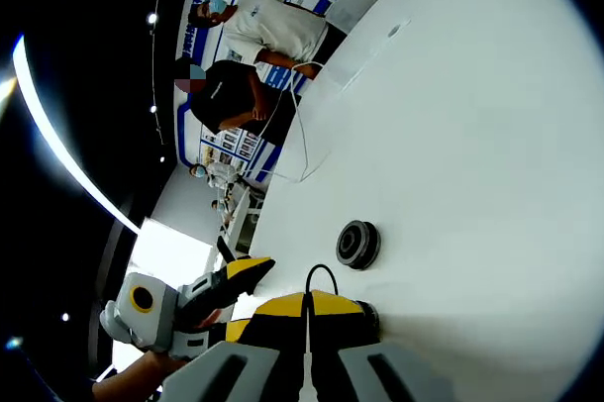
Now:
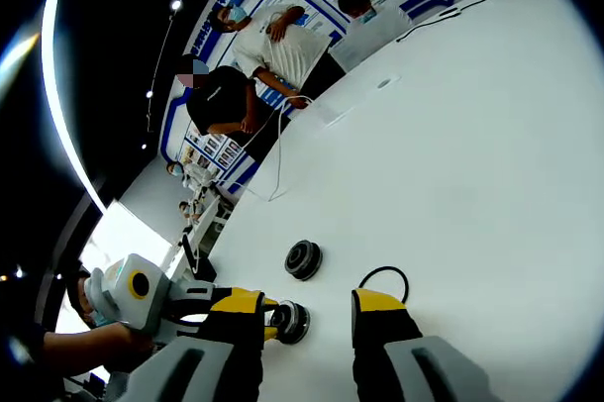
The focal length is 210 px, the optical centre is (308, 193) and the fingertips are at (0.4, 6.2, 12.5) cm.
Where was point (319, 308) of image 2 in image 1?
[388, 300]
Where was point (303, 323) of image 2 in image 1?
[373, 321]
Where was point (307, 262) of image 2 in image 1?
[365, 247]
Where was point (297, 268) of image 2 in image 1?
[354, 257]
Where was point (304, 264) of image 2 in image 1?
[362, 251]
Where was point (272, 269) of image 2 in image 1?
[327, 263]
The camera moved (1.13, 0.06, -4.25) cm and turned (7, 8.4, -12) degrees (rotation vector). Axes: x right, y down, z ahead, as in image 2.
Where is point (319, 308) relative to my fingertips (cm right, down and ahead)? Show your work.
In image 1: (388, 300)
Lens distortion: too large to triangulate
Depth by eye ≈ 16.9 cm
Right of the camera ≈ 1.0 cm
Down from the camera ≈ 10.3 cm
From the fingertips = (right, down, depth) - fingertips = (1.0, 10.3, 16.9) - (0.4, 6.2, 12.5) = (0.6, 4.1, 4.4) cm
Between the fingers? no
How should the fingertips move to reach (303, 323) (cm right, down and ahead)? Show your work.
In image 1: (373, 321)
Lens distortion: too large to triangulate
Depth by eye ≈ 15.9 cm
Right of the camera ≈ -0.4 cm
Down from the camera ≈ 11.3 cm
From the fingertips = (right, down, depth) - fingertips = (-0.4, 11.3, 15.9) - (0.4, 6.2, 12.5) = (-0.8, 5.1, 3.4) cm
Between the fingers? no
